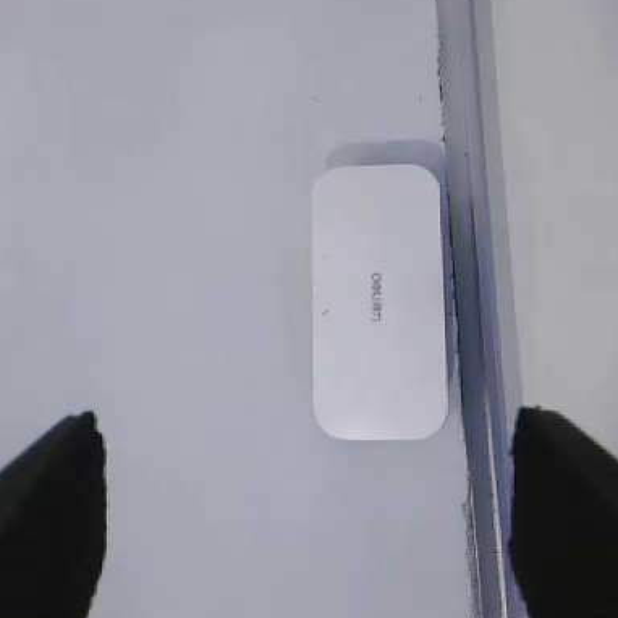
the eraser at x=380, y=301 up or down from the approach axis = down
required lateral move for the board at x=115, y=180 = left
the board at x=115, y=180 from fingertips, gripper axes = left by 9.6 cm, down by 4.8 cm and forward by 32.0 cm
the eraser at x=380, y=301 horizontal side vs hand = right
